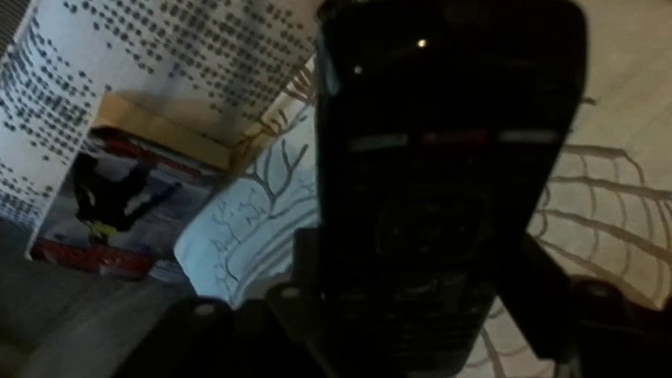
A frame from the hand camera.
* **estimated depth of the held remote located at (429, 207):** 4.9 inches
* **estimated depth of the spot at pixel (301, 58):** 16.7 inches
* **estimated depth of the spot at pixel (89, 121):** 15.8 inches
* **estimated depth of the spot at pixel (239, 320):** 4.7 inches
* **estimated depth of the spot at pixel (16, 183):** 18.4 inches
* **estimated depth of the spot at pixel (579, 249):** 11.0 inches
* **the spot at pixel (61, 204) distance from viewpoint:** 17.2 inches
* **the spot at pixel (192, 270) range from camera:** 18.2 inches
